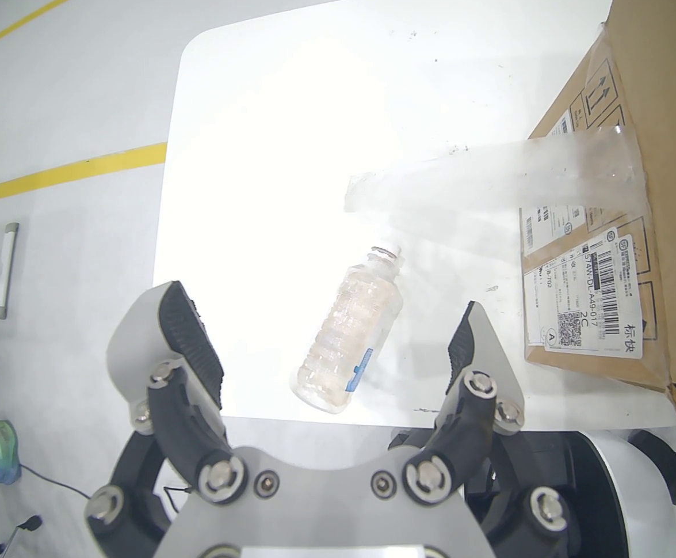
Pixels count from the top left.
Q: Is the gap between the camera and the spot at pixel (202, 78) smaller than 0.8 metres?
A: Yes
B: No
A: A
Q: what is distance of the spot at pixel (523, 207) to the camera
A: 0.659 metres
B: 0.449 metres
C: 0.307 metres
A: C
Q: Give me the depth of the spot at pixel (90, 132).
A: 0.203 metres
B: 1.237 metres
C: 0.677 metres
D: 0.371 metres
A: B
